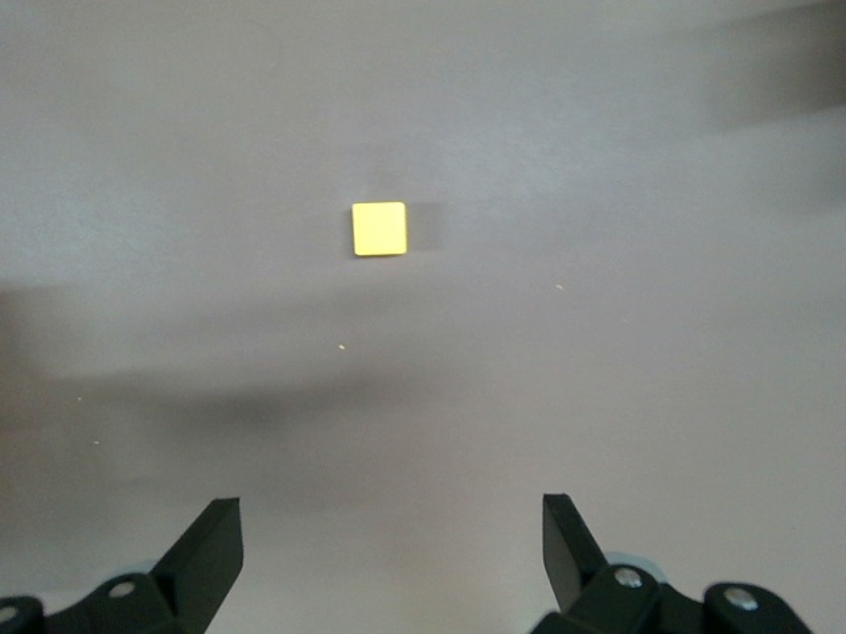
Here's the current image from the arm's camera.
1. Edge to edge, how wide is the yellow block (millimeters)?
51 millimeters
2. What is the depth value of the yellow block (millimeters)?
503 millimeters
